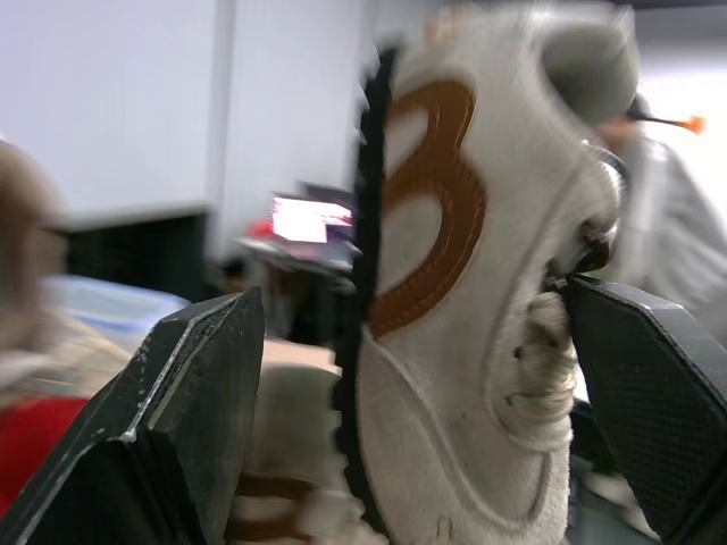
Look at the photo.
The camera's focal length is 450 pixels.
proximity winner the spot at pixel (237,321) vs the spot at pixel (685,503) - the spot at pixel (685,503)
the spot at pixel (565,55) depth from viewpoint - 4.1 inches
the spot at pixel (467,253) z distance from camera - 4.0 inches
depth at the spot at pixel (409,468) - 4.1 inches
